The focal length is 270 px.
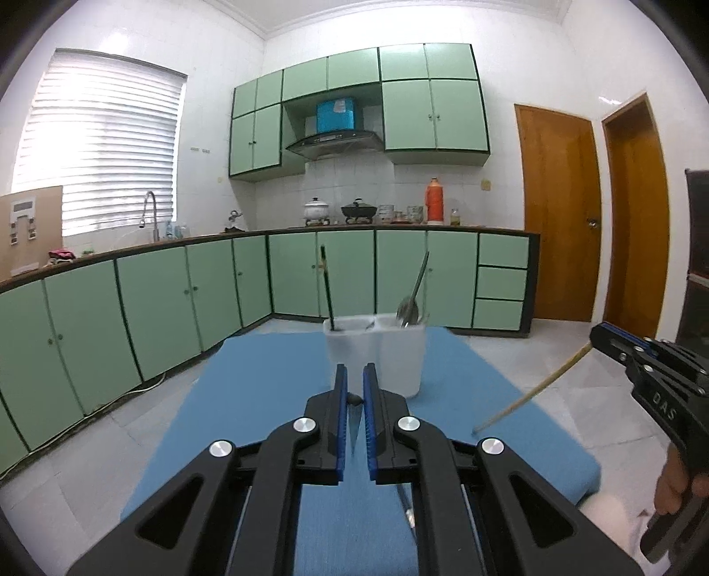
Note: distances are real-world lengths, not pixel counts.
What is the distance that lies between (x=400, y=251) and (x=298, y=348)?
1.43 metres

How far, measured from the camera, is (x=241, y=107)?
2018 millimetres

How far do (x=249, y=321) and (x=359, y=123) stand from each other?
6.426 ft

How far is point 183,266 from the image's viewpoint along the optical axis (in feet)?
4.50

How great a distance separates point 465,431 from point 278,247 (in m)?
2.11

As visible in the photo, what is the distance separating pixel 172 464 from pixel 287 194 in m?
2.73

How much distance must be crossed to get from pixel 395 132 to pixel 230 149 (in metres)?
1.61

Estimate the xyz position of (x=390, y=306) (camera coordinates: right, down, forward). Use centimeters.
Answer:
(26.3, 3.9, 200.7)

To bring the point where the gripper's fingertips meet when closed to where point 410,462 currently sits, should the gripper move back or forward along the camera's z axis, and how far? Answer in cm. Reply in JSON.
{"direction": "back", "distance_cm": 6.3}

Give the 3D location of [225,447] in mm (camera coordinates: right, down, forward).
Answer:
(-38, 43, 65)

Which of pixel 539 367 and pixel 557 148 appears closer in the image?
pixel 539 367

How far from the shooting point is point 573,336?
169.3 centimetres

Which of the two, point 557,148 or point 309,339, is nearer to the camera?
point 309,339

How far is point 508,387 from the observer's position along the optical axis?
410mm

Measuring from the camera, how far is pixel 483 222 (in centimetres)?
209.3

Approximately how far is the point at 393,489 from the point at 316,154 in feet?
8.45

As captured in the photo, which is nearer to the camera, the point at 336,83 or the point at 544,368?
the point at 544,368

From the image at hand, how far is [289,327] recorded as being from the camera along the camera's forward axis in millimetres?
2144

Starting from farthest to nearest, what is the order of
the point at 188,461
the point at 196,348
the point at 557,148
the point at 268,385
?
1. the point at 557,148
2. the point at 196,348
3. the point at 268,385
4. the point at 188,461

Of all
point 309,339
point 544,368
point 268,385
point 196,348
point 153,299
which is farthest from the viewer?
point 196,348

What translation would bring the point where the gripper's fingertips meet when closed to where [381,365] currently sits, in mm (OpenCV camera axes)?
(40, 61, 264)

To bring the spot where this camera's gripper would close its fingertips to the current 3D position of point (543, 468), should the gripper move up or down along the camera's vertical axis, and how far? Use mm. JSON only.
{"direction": "down", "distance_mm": 171}

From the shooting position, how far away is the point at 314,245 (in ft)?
6.79

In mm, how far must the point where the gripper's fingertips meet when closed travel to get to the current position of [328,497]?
202

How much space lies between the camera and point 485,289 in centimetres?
174.4

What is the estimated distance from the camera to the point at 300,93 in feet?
5.99

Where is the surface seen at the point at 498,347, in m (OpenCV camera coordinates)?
(0.979, 0.314, 1.654)
